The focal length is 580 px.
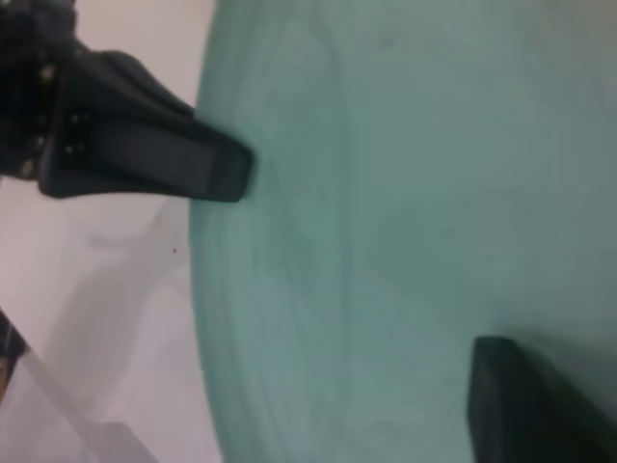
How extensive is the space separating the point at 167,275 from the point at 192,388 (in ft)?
0.303

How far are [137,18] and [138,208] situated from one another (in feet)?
0.629

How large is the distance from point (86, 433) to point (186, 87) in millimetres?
284

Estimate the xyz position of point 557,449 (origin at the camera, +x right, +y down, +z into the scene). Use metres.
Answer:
(0.037, 0.031, 0.085)

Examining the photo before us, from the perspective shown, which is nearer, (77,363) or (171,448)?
(171,448)

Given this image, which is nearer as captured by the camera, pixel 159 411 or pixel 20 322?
pixel 159 411

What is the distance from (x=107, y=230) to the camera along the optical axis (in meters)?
0.517

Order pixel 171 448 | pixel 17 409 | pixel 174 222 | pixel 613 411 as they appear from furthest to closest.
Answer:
pixel 17 409 > pixel 174 222 > pixel 171 448 > pixel 613 411

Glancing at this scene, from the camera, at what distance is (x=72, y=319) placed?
0.517 m

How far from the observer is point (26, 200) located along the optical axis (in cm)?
64.2

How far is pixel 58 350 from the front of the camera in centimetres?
51.9

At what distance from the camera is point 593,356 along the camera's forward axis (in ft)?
0.372

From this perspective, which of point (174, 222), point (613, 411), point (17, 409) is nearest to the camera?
point (613, 411)

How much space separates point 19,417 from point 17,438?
18 millimetres

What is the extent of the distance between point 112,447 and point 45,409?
108 mm

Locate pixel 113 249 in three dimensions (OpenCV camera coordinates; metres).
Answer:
(-0.162, 0.011, 0.504)

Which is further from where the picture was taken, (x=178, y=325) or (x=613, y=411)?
(x=178, y=325)

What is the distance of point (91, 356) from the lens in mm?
484

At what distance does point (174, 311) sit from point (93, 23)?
0.354 metres

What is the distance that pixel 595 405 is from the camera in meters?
0.112

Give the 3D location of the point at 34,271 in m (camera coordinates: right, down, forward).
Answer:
(-0.266, 0.035, 0.586)

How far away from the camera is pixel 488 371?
11.3 centimetres

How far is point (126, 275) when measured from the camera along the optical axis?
481 millimetres
